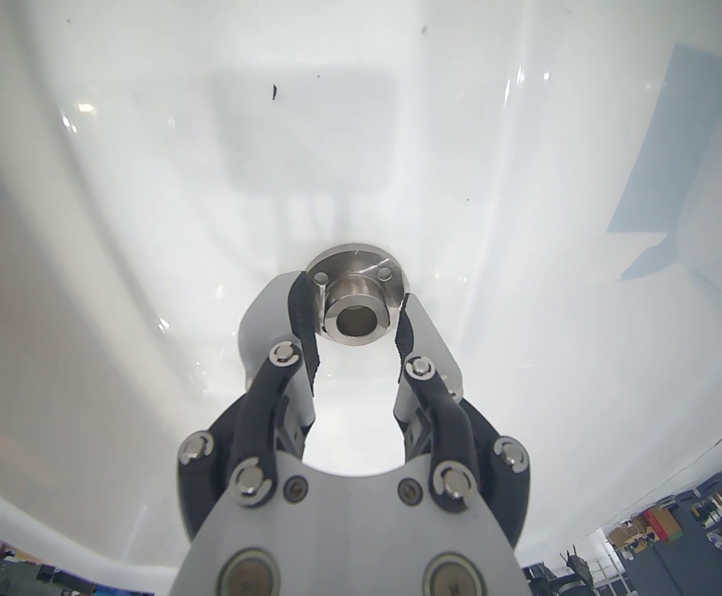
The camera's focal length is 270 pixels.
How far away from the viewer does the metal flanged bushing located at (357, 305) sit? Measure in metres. ~0.127 m
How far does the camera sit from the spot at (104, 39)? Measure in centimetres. ~7.9 cm
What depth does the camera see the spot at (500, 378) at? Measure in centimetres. ~19.3 cm
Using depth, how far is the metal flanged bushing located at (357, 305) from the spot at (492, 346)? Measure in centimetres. ~10.2 cm
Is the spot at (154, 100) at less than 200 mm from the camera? Yep
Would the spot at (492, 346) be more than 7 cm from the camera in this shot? Yep
